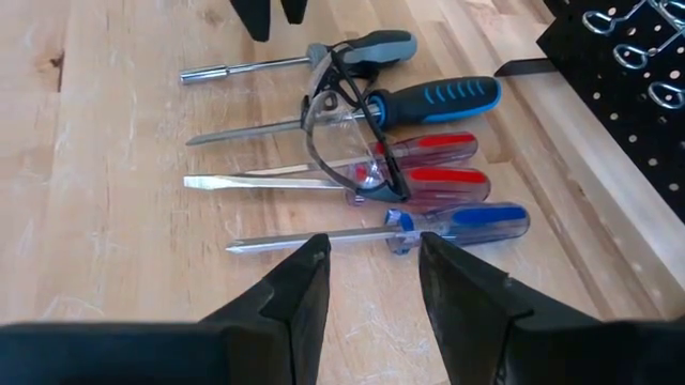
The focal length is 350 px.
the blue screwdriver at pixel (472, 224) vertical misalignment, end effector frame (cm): down: 4.4
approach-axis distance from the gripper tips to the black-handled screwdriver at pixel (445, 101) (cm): 19.1
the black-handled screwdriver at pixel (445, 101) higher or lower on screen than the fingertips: higher
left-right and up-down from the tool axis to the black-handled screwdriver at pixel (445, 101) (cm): right: 7.3 and up: 2.5
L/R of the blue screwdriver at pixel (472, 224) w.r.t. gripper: right
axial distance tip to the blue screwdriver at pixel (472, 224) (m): 0.108
